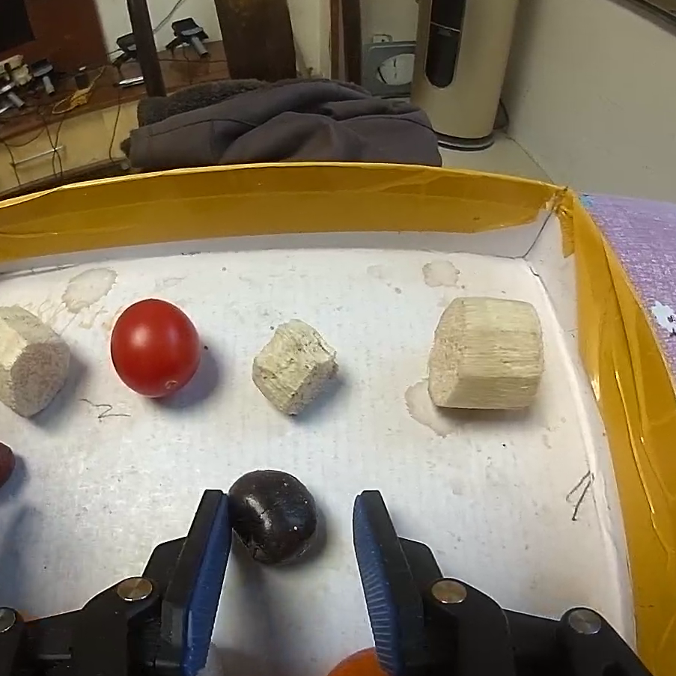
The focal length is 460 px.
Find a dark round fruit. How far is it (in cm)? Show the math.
Location: (273, 511)
Endpoints: (273, 470), (273, 564)
Apparent size = 564 - 470 = 94 px
Physical size ≈ 2.5 cm
Depth = focal length * physical size / apparent size = 460 * 2.5 / 94 = 12.2 cm
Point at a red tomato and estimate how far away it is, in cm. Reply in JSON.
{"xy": [152, 342], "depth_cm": 13.5}
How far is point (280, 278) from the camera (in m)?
0.17
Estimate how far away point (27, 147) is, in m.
1.22
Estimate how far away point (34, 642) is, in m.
0.06
